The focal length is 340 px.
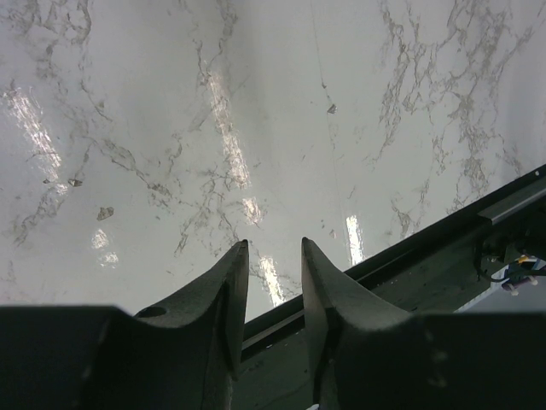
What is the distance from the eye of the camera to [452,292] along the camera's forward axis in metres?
0.416

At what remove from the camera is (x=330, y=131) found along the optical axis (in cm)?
25.7

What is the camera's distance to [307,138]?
9.87 inches

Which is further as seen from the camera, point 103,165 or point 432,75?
point 432,75

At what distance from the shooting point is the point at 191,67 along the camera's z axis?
7.82 inches

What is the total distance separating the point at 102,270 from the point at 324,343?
0.192 meters

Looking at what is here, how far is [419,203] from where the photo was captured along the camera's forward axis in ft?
1.096

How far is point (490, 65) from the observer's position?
0.308 m

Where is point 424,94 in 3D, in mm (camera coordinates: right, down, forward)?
(126, -96, 285)

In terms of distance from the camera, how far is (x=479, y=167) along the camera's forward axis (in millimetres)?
357

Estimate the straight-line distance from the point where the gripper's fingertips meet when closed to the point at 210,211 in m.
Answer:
0.101

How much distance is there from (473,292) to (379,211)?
0.234 metres

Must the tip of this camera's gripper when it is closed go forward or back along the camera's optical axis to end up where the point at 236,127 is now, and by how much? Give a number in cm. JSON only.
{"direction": "forward", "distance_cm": 7.5}

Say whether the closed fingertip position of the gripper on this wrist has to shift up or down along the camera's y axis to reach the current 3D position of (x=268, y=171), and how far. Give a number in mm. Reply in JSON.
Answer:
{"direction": "up", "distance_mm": 44}

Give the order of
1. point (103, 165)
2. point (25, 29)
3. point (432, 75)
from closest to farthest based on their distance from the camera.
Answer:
point (25, 29) → point (103, 165) → point (432, 75)

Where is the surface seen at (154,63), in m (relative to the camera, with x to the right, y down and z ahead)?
(-0.070, -0.081, 0.189)

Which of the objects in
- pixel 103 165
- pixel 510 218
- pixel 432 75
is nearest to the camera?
pixel 103 165

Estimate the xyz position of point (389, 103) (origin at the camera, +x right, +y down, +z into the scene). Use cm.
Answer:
(9.1, -8.4, 27.2)

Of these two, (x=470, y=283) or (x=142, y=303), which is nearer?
(x=142, y=303)

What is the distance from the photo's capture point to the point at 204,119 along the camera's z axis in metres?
0.213

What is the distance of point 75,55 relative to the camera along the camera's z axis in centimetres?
17.2

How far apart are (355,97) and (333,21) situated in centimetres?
5.6

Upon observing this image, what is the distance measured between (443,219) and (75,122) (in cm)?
35.2

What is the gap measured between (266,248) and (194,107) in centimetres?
12.2

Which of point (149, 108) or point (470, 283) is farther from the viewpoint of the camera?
point (470, 283)

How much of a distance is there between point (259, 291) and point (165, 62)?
0.616 feet

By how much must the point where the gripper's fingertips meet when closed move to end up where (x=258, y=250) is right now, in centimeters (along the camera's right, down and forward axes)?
(-1.4, 1.7, 11.9)
